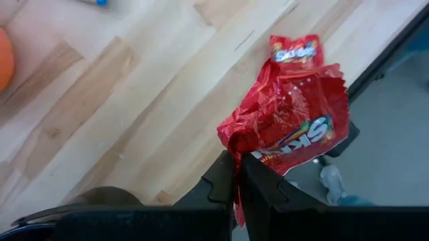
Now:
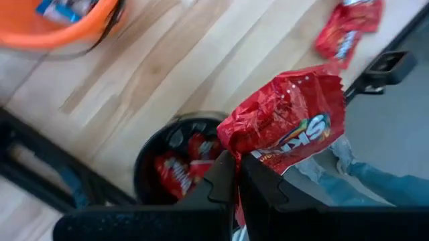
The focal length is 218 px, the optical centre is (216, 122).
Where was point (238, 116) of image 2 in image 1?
moved
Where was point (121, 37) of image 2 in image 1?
[13, 96]
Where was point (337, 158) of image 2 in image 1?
[327, 190]
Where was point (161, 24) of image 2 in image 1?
[60, 81]
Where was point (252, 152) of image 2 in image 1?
on the gripper
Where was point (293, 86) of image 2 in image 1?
moved
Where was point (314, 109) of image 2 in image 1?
moved
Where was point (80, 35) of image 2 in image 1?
out of view
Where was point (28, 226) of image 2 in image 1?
out of view
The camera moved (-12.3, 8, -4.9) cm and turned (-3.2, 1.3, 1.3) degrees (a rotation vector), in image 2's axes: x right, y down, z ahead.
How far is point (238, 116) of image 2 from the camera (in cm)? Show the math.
Match in image 1: it moved, so can't triangulate
Depth ~ 10.2 cm
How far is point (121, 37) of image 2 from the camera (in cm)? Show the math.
Match in image 1: (13, 96)
Lens distortion: small
Corrected for the turn = (13, 96) rotated by (3.2, -1.3, -1.3) degrees = (1, 88)
Shift in x = 1 - 121 = -120 px
Pixels from centre = 1 - 216 = -215 px
Depth = (focal length * move right - pixels from centre * move ahead) / shift = (218 * (-12.3) - (-215) * (-4.9)) / (-120) = (-2681.4 - 1053.5) / (-120) = -3734.9 / (-120) = 31.1 cm
